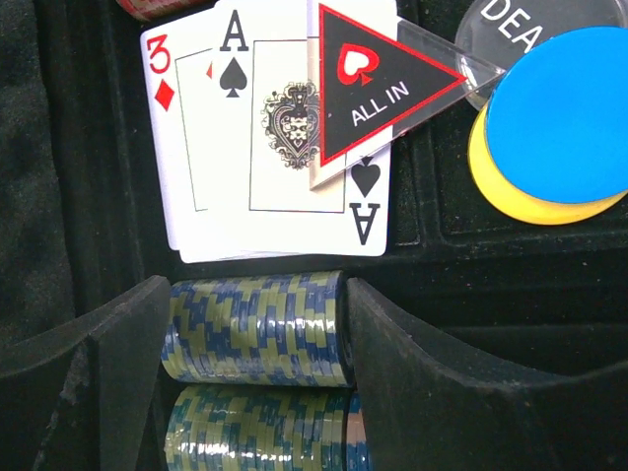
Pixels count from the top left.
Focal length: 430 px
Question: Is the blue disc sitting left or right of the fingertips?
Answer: Right.

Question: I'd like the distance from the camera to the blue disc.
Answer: 122 mm.

